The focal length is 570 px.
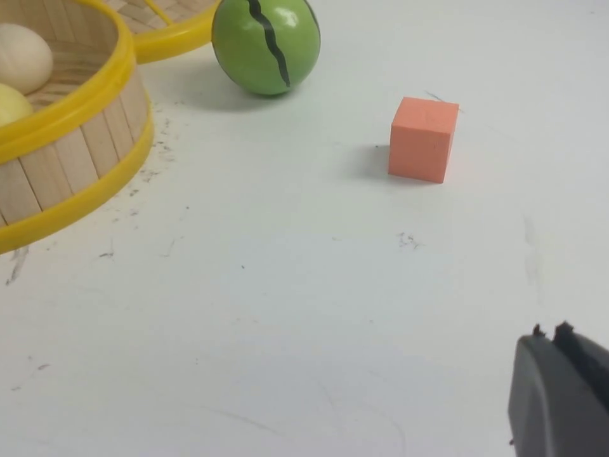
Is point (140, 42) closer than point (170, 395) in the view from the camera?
No

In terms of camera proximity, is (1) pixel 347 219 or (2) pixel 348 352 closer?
(2) pixel 348 352

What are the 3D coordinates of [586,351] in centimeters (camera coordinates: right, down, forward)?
(4.9, 2.1, 9.8)

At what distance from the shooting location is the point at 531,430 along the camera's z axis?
8.6 cm

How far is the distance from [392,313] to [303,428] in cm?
6.8

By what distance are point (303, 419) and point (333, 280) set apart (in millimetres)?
75

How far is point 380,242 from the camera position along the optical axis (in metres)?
0.298

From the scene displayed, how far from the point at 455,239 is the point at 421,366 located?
81 mm

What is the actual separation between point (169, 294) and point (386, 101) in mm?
209

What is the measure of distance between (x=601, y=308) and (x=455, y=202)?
0.307 ft

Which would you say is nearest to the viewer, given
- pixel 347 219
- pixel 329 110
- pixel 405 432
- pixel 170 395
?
pixel 405 432

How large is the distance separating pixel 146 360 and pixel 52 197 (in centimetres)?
11.4

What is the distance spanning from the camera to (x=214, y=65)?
0.457 meters

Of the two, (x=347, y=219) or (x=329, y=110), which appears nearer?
(x=347, y=219)

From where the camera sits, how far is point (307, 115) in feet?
1.294

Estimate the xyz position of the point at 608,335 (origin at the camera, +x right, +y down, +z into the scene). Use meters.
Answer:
(0.131, 0.046, 0.244)

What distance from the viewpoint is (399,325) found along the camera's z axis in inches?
10.12

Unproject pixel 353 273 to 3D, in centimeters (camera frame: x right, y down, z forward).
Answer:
(2.4, 2.2, 28.3)

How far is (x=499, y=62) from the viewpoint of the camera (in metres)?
0.429

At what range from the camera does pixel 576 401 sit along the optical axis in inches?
3.43

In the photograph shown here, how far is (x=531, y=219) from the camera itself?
0.301 metres

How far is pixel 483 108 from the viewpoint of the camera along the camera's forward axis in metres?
0.385

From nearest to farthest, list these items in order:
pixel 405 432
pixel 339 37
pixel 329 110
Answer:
pixel 405 432
pixel 329 110
pixel 339 37
